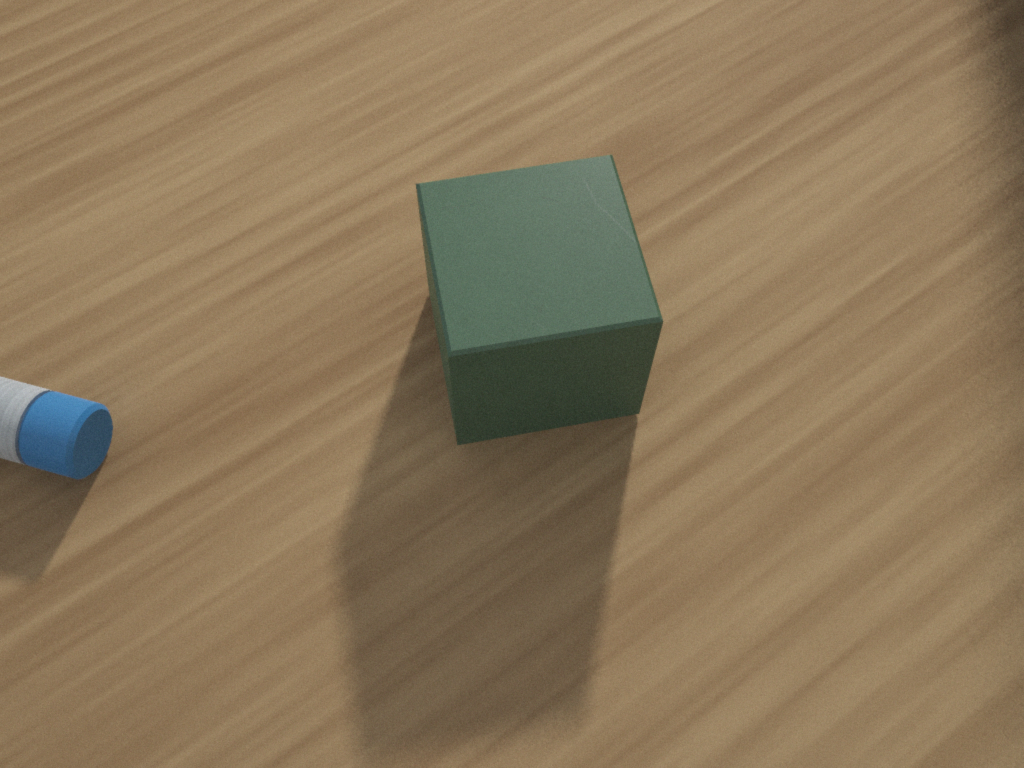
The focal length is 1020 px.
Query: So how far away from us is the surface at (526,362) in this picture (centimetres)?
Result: Approximately 19.4 cm.
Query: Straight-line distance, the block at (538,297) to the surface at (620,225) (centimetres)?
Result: It comes to 2.3 cm.
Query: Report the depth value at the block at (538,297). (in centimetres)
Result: The camera is 19.2 cm from the block at (538,297).
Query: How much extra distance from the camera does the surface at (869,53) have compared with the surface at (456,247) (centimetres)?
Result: It's 8.0 cm deeper.
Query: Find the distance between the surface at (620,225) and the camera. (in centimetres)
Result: The camera is 20.0 cm from the surface at (620,225).
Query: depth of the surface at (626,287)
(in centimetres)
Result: Estimated at 19.3 cm.
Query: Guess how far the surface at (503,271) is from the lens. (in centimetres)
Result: Looks like 19.4 cm.
